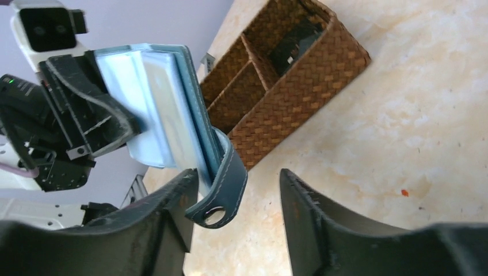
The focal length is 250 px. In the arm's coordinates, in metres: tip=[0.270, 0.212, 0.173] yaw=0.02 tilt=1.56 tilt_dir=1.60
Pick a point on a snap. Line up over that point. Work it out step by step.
Snap: at (215, 217)
Where the gripper would land: (237, 173)
Gap right in the image ≈ -0.008 m
Gap up in the image ≈ -0.027 m
Image right, in the arm's axes = (cos(yaw), sin(yaw)) = (cos(0.02), sin(0.02)) = (1.000, 0.020)
Image up, in the arm's axes = (-sin(yaw), cos(yaw)) = (-0.020, 1.000)
Move = gap right * image right + gap up * image up = -0.008 * (1.000, 0.020) + (-0.027) * (-0.020, 1.000) = (-0.007, -0.027) m
New position = tip + move = (0.270, 0.212) + (-0.007, -0.027) = (0.263, 0.185) m
Distance to move = sqrt((-0.007)^2 + (-0.027)^2) = 0.028 m
Lined up before the move (within 0.02 m)? 0.028 >= 0.02, so no
